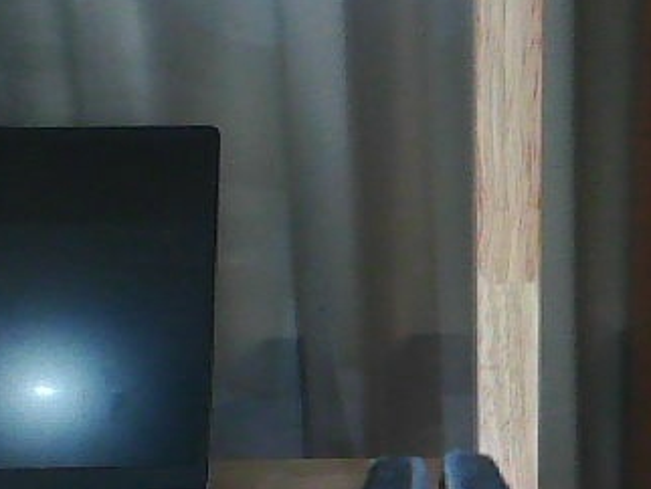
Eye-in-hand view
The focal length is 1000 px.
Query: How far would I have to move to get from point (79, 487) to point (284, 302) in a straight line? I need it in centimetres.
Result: Roughly 22.2 cm.
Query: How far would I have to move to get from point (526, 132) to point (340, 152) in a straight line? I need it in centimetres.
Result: Roughly 41.7 cm.
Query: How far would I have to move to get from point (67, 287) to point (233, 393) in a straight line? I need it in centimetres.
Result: Roughly 18.7 cm.
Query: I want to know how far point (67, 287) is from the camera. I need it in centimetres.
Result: Roughly 57.6 cm.
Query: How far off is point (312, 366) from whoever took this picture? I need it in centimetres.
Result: Roughly 72.8 cm.
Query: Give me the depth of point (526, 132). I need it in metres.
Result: Roughly 0.307 m.
